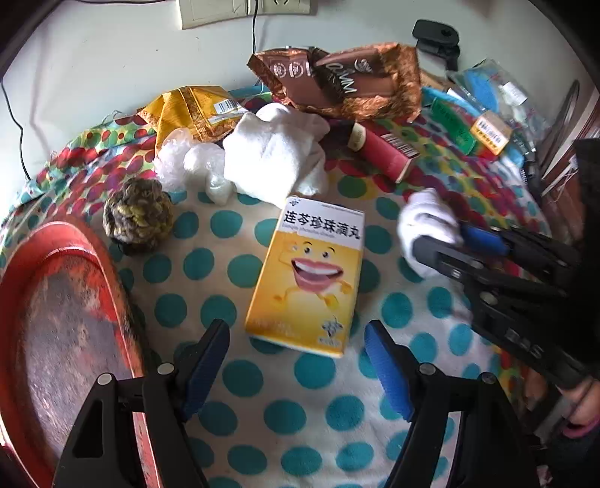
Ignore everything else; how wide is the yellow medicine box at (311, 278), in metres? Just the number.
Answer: 0.051
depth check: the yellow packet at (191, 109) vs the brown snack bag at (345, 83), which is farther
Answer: yellow packet
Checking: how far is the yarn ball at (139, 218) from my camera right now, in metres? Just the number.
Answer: 0.119
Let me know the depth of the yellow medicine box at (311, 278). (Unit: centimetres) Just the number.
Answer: 11.9
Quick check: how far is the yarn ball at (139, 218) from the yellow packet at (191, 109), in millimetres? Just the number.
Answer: 148
